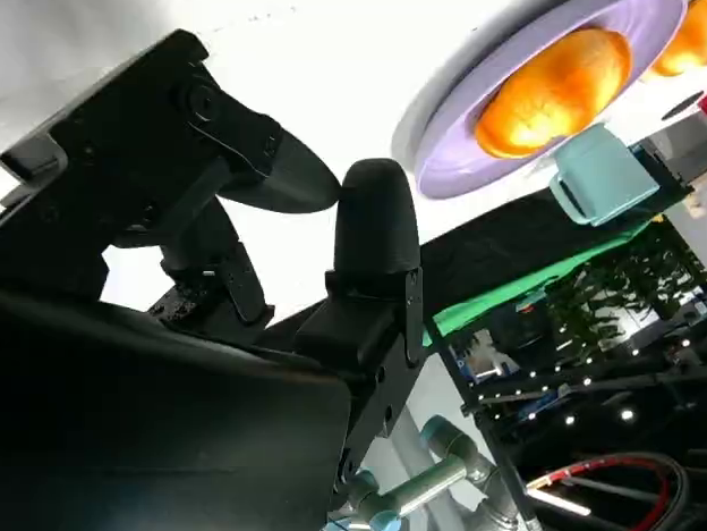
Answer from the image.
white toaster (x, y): White toaster not found.
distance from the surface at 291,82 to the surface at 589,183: 16.2in.
